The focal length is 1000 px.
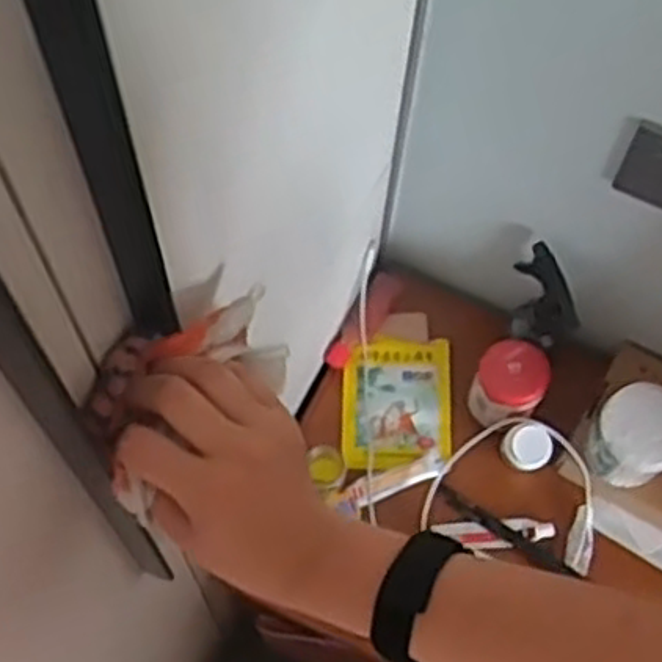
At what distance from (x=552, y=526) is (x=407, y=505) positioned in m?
0.146

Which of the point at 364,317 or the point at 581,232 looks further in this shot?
the point at 364,317

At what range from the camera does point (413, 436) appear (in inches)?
40.37

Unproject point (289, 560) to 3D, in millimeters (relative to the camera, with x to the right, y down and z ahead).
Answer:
(-20, 113, 486)

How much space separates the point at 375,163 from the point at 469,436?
0.306 metres

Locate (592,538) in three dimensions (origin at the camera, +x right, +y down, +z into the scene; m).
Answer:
(0.260, 0.207, 0.973)

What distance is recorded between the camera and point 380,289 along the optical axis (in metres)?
1.087

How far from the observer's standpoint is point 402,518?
38.85 inches

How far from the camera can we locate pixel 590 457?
37.63 inches

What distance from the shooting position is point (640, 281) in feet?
3.007

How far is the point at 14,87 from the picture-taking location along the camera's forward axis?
1.053 feet

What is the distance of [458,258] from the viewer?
1026 millimetres

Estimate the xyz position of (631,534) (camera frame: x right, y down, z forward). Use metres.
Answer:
(0.304, 0.205, 0.986)

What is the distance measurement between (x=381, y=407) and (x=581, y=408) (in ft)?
0.708

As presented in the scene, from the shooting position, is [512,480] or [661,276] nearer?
[661,276]

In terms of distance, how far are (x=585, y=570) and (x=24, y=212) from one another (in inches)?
29.98

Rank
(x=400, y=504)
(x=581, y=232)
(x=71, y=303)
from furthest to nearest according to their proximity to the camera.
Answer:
(x=400, y=504) → (x=581, y=232) → (x=71, y=303)

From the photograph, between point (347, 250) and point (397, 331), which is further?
point (397, 331)

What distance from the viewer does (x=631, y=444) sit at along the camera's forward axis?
91.3 centimetres

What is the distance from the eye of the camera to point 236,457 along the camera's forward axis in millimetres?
468

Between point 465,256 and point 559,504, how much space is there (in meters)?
0.268

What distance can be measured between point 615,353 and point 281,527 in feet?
2.019

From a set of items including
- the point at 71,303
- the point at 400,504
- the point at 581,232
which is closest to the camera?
the point at 71,303
